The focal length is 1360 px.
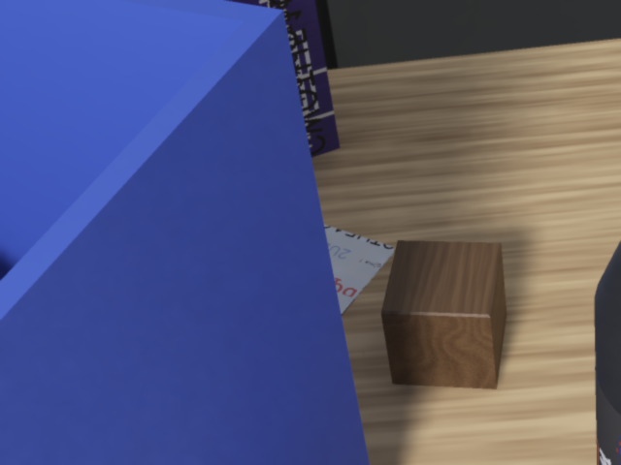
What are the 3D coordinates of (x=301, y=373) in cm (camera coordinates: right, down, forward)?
(-0.3, 4.1, 39.9)

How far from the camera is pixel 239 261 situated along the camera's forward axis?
1.155 feet

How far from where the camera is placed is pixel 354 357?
1.818 ft

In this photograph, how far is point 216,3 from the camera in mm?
351

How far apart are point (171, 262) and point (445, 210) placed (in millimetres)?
306

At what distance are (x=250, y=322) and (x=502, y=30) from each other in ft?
5.832

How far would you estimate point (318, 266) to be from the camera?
39.4cm

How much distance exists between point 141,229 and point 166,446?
0.062 m

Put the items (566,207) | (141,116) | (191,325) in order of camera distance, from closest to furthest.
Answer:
1. (191,325)
2. (141,116)
3. (566,207)

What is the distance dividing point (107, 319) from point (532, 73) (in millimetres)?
421

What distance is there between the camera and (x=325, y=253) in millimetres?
396

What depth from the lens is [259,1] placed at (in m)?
0.596

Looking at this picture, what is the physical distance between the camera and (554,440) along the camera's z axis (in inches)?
19.97

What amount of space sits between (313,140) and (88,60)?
27.7cm

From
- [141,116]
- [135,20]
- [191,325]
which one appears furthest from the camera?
[141,116]

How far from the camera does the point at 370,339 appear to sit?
0.561m

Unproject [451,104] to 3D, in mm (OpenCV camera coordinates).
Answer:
(70, -64, 674)

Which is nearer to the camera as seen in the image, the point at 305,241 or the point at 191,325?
the point at 191,325

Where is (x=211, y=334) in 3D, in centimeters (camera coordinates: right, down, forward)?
(-2.5, 2.6, 34.8)

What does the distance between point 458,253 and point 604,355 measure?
0.175 m

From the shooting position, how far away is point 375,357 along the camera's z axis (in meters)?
0.552

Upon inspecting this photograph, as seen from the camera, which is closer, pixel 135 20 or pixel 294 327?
pixel 135 20

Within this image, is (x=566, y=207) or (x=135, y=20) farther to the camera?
(x=566, y=207)
